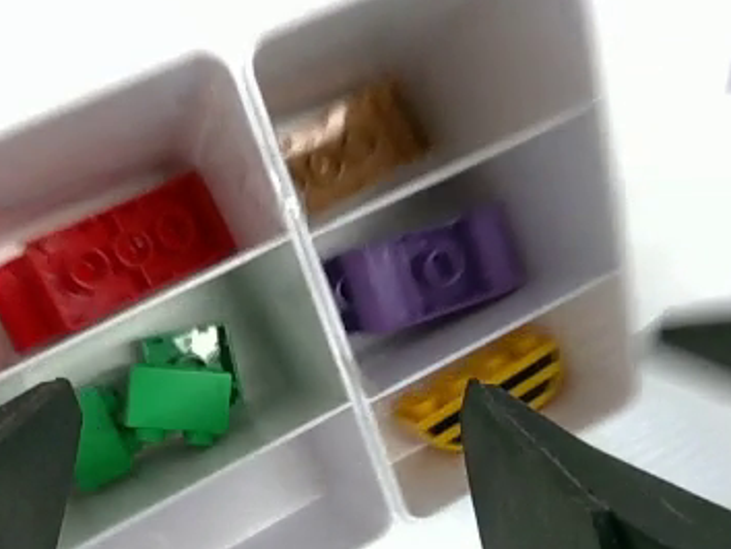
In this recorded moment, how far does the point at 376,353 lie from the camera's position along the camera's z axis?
28.5cm

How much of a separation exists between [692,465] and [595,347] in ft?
0.371

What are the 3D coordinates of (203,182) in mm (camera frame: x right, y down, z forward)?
(-55, -31, 273)

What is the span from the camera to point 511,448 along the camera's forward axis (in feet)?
0.383

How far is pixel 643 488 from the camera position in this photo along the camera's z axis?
0.308 ft

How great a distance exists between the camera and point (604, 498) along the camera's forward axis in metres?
0.090

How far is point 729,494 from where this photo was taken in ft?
1.207

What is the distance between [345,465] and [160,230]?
0.102 m

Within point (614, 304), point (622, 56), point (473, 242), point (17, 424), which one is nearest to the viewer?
point (17, 424)

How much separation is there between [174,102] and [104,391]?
117 mm

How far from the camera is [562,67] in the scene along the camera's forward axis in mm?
239

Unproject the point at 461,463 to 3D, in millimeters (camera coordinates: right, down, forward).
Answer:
(34, 68, 292)

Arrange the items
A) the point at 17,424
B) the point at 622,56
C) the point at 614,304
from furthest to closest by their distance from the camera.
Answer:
the point at 622,56, the point at 614,304, the point at 17,424

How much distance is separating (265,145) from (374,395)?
0.081 meters

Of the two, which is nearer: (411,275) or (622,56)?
(411,275)

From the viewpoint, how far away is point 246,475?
30.9 centimetres

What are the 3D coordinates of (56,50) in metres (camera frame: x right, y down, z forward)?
(-0.117, -0.085, 0.301)

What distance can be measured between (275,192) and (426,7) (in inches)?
3.02

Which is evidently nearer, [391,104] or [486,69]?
[486,69]

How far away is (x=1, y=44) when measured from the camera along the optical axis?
0.295m

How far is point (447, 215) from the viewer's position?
313 millimetres

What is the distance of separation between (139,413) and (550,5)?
0.170 metres

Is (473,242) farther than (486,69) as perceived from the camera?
Yes
